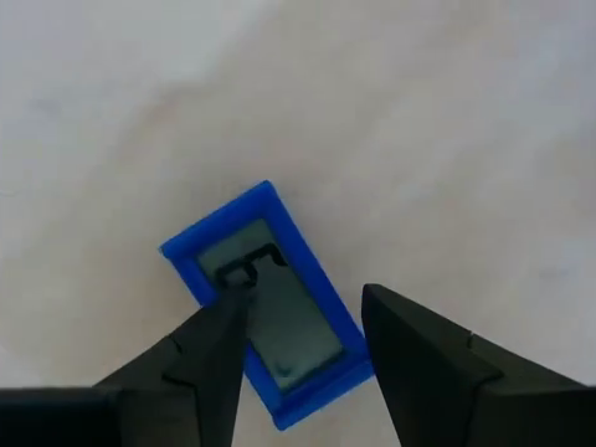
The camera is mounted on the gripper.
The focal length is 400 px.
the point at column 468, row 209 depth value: 0.135 m
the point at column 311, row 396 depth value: 0.116 m
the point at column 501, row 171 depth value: 0.135 m
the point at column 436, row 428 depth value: 0.071 m
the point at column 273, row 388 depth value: 0.117 m
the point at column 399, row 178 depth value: 0.130 m
